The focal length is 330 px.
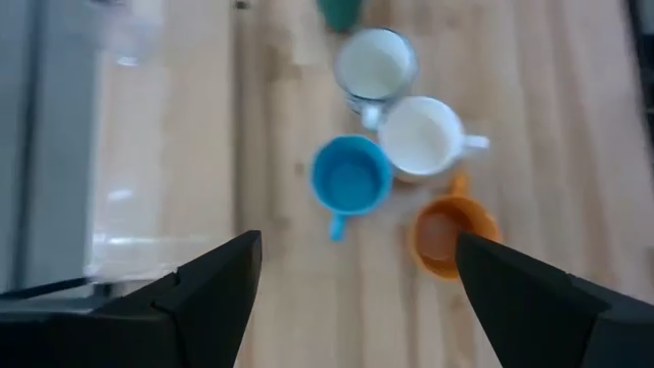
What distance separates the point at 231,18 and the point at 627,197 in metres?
0.565

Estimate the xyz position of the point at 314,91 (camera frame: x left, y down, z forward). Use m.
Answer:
(0.022, -0.136, 0.473)

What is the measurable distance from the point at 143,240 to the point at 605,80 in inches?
25.07

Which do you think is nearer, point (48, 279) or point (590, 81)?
point (590, 81)

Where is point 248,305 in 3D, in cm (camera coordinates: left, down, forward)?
(2.3, 3.4, 9.5)

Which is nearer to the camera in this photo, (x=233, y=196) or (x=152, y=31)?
(x=233, y=196)

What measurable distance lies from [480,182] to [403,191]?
0.101 m

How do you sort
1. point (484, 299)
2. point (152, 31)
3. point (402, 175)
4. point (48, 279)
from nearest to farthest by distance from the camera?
1. point (484, 299)
2. point (402, 175)
3. point (152, 31)
4. point (48, 279)

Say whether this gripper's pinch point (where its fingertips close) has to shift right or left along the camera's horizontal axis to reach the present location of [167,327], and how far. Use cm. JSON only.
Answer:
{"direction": "left", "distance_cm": 3.8}

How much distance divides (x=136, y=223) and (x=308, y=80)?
0.992 feet

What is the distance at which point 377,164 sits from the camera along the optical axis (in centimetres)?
38.8

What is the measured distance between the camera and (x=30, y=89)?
1.541 m

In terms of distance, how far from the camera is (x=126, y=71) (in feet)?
1.505

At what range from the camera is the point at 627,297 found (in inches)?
2.51

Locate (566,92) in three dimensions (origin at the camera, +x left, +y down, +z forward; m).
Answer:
(-0.313, -0.125, 0.432)

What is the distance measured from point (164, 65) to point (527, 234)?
1.743ft

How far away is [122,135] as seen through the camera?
44.7 centimetres

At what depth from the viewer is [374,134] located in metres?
0.453

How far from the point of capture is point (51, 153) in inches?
58.43

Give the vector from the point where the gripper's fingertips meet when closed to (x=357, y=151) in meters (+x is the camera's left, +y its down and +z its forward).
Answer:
(-0.023, -0.061, 0.289)

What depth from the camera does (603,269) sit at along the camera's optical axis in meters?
0.400

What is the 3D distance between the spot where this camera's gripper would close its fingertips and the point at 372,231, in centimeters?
33.4

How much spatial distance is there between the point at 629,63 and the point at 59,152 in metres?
1.927

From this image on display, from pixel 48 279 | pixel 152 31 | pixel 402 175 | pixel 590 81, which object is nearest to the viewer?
pixel 402 175

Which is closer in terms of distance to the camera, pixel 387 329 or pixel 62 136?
pixel 387 329

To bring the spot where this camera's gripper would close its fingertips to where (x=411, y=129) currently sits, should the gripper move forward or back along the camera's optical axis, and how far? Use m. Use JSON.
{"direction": "forward", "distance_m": 0.259}

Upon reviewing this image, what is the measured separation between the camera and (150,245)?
16.60 inches
